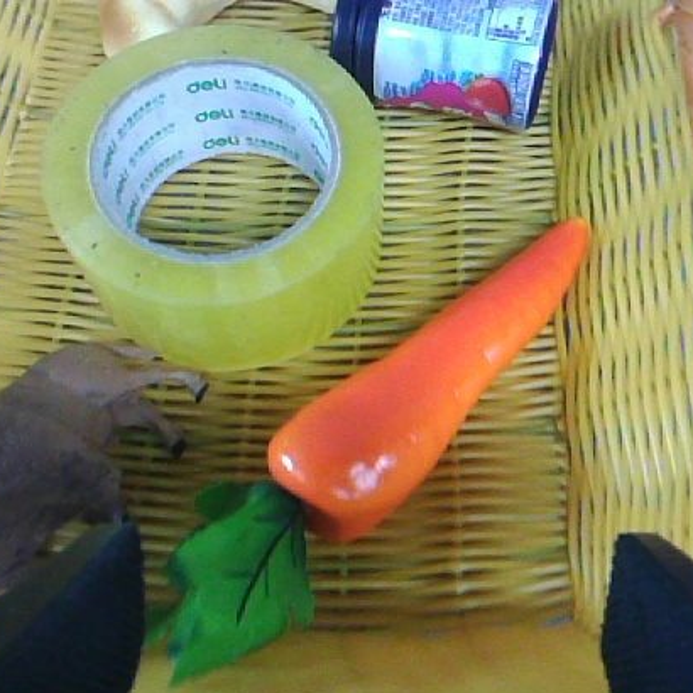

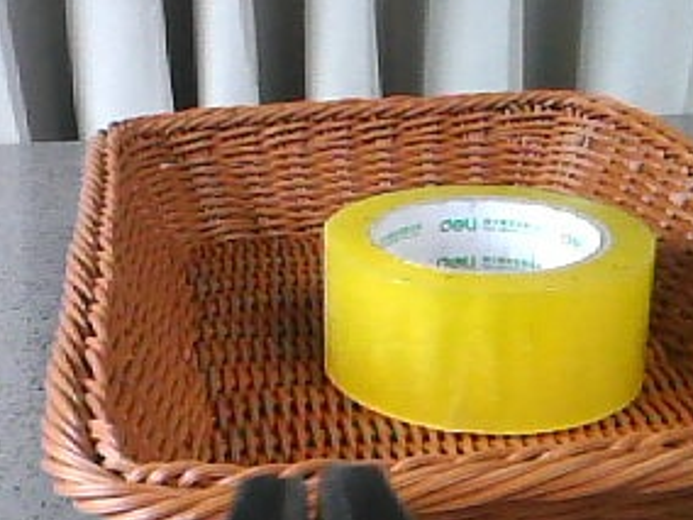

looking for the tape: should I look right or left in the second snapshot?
Right.
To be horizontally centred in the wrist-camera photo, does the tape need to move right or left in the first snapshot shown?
Right.
